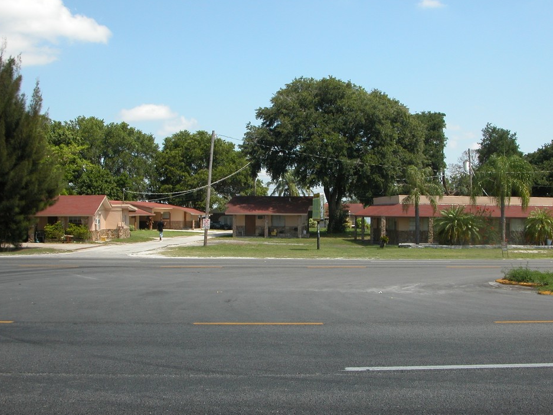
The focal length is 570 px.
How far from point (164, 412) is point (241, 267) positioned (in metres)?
17.9

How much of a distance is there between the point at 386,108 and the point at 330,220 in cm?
1433

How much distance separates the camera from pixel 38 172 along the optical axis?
37.1 metres

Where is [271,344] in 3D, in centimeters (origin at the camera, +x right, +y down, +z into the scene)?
(-8, 217, 909)

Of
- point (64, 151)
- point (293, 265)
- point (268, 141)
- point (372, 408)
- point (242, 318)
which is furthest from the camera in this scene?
point (64, 151)

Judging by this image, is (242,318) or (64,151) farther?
(64,151)

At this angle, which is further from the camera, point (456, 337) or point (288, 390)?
point (456, 337)

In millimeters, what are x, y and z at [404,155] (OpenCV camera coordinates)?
(12909, -5238, 57720)

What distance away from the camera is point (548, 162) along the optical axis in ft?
219

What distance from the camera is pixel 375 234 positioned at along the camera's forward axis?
5087cm

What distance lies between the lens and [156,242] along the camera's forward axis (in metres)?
48.5

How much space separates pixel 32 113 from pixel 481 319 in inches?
1332

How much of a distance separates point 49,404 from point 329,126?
50327 mm

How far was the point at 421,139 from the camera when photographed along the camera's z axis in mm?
61669

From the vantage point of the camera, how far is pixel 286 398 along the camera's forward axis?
647 cm

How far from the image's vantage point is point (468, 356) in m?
8.42

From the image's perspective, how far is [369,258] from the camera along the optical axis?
32.1 metres

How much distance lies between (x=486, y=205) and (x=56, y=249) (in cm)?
3273

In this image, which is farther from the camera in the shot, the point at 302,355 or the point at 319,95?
the point at 319,95

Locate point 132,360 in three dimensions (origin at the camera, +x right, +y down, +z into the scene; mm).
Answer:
(-2004, 2135, 7999)

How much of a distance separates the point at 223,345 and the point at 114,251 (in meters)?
29.5

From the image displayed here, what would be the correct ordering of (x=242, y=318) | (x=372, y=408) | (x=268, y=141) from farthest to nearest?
(x=268, y=141), (x=242, y=318), (x=372, y=408)

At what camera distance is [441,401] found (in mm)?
6429
